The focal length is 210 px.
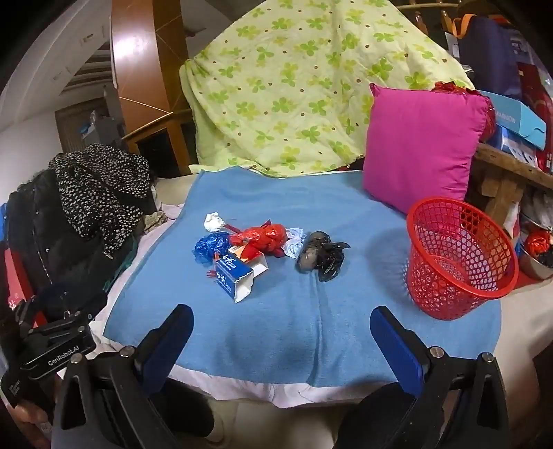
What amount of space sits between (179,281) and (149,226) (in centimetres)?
44.5

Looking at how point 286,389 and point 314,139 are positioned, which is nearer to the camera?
point 286,389

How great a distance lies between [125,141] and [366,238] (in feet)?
4.646

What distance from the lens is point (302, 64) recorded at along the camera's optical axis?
823 mm

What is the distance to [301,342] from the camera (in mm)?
321

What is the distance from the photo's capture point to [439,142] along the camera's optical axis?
0.335m

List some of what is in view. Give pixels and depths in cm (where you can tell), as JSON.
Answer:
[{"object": "white tissue ball", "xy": [213, 221], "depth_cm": 62.0}, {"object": "crumpled blue bag", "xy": [211, 246], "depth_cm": 50.4}, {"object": "red mesh basket", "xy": [460, 256]}, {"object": "blue toothpaste box", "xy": [234, 273], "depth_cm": 39.5}, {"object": "wooden shelf", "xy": [512, 166]}, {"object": "magenta pillow", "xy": [422, 145], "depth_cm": 37.8}]

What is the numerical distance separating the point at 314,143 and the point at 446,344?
100.3 centimetres

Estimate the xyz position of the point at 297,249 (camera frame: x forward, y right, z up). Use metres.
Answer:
(0.463, 0.039, -0.012)

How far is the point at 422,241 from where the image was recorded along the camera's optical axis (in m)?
0.377

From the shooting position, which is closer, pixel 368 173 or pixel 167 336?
pixel 167 336

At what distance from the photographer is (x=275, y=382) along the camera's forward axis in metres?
0.297

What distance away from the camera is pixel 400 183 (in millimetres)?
475

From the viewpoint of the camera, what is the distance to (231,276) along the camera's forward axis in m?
0.390

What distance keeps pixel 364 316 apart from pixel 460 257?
0.285 meters

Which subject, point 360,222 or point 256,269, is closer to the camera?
point 256,269

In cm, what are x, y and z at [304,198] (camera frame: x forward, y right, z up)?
(69.6, 8.2, 15.3)

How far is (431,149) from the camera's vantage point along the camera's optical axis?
1.177 feet
